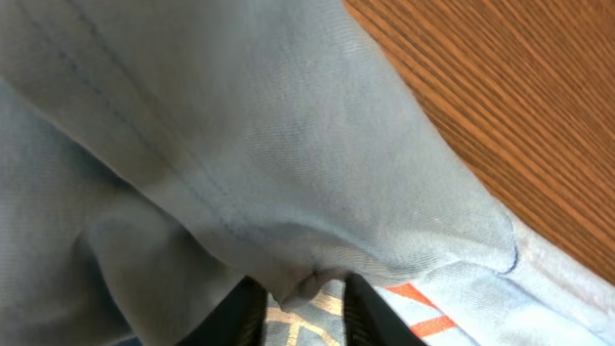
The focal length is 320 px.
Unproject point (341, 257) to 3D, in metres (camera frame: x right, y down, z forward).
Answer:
(0.011, 0.027, 0.101)

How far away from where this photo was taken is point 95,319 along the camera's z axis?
7.7 cm

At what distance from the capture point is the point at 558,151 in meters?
0.147

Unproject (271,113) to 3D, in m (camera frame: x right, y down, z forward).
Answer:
(-0.009, -0.015, 0.081)

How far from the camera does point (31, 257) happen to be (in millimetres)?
68

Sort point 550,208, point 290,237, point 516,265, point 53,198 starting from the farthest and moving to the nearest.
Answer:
1. point 550,208
2. point 516,265
3. point 290,237
4. point 53,198

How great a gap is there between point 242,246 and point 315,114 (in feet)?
0.141

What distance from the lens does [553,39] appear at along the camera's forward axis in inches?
5.36

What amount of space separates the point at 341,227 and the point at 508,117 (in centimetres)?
9.4

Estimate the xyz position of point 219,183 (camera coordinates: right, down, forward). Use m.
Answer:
(-0.024, 0.003, 0.085)

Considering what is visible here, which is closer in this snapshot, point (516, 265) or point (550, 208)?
point (516, 265)

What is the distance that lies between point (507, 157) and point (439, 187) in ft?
0.194

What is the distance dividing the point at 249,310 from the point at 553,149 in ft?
0.502

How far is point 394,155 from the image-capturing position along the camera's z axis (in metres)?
0.095

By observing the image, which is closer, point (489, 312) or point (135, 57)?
point (135, 57)

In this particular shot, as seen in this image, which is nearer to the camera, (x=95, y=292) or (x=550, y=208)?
(x=95, y=292)

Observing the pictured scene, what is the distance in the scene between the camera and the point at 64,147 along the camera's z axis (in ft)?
0.229

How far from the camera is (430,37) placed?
0.117 m

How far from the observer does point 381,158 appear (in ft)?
0.306

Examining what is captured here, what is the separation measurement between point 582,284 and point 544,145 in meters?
0.064

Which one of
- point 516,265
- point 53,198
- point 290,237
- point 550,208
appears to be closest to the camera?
point 53,198

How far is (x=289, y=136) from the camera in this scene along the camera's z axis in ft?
0.275

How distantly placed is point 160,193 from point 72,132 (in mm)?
23
